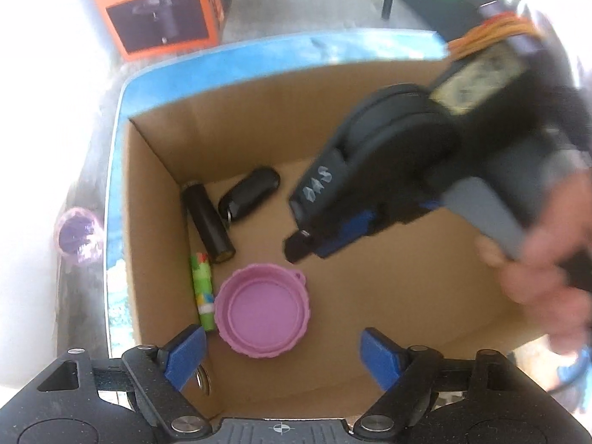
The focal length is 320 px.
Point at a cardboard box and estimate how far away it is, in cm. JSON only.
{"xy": [157, 15], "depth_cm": 81.9}
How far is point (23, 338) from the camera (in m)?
0.58
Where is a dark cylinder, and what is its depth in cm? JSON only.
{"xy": [207, 221], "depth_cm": 24.0}
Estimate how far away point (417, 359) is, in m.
0.09
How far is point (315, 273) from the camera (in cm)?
23.9
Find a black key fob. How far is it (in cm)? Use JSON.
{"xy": [250, 192], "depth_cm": 24.9}
